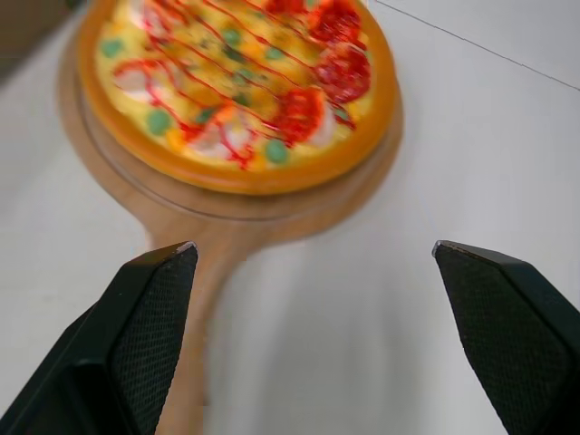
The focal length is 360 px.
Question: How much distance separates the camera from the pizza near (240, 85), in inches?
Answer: 7.0 inches

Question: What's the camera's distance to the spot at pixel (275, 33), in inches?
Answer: 7.6 inches

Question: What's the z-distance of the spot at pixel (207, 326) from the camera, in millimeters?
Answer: 155 millimeters

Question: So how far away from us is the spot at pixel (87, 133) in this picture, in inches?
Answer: 7.0 inches

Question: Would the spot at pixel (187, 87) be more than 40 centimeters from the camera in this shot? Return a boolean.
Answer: False

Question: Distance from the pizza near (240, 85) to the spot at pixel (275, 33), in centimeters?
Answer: 4.1 centimeters

